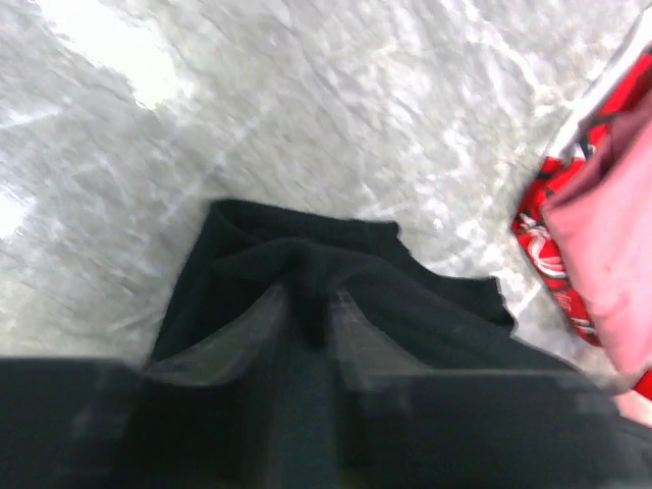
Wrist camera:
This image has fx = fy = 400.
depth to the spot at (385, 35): 21.4 centimetres
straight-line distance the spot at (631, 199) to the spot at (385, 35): 20.7 centimetres
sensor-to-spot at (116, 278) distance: 18.8 centimetres
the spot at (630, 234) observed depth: 29.1 centimetres
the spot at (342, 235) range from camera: 23.7 centimetres
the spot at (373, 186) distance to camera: 24.2 centimetres
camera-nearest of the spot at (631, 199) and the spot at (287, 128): The spot at (287, 128)
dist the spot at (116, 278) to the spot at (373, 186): 14.8 centimetres
